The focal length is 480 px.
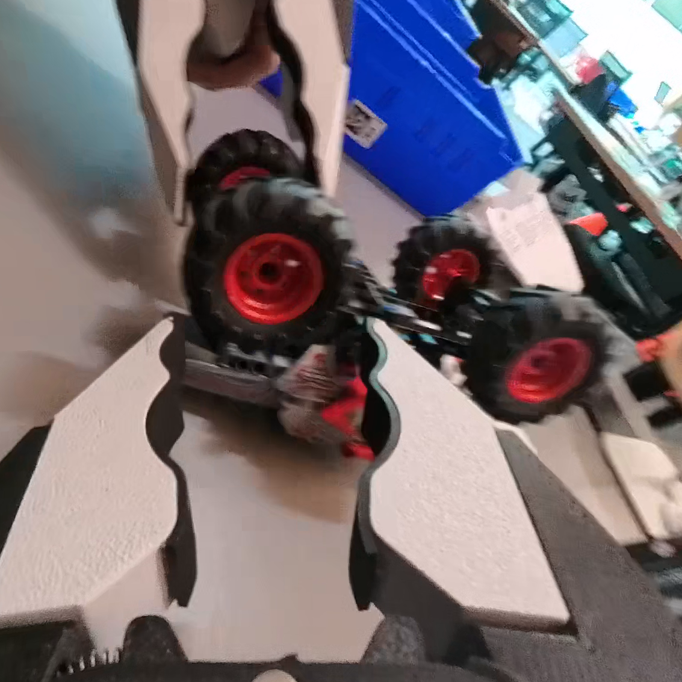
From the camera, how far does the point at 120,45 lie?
1.116ft

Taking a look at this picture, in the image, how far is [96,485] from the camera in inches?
2.85

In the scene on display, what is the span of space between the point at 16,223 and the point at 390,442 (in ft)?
0.69

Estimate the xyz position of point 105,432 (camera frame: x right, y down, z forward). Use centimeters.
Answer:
(-4.4, 1.7, 8.3)

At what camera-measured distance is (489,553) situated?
71 millimetres

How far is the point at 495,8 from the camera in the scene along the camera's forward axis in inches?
132.19

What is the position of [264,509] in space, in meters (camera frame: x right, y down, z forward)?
(-0.037, 0.077, 0.214)

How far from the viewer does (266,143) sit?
8.17 inches

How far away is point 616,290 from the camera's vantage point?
230.3 centimetres

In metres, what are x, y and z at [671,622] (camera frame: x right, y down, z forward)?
(0.040, 0.036, 0.066)

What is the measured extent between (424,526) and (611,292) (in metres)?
2.49

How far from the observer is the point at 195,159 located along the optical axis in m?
0.33

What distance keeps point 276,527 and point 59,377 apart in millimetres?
114

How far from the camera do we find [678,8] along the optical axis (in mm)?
5665

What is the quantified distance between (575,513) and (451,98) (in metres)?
0.45

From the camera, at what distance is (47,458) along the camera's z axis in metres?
0.08
